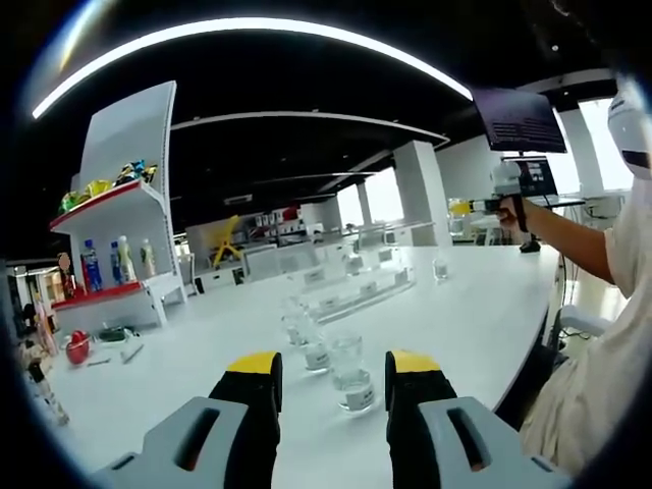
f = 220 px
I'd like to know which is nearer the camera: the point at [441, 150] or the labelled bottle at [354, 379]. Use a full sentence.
In this photo, of the point at [441, 150] and the labelled bottle at [354, 379], the one closer to the camera is the labelled bottle at [354, 379].
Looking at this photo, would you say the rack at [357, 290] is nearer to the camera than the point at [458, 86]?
Yes
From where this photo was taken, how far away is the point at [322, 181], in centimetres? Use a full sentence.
Looking through the camera, the point at [322, 181] is about 564.6 cm away.
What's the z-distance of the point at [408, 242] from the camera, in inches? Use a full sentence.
From the viewpoint of this photo, the point at [408, 242] is 136.2 in away.
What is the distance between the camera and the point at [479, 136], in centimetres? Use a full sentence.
Along the camera's viewing axis, the point at [479, 136] is 377.2 cm out.
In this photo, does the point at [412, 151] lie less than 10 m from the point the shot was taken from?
Yes
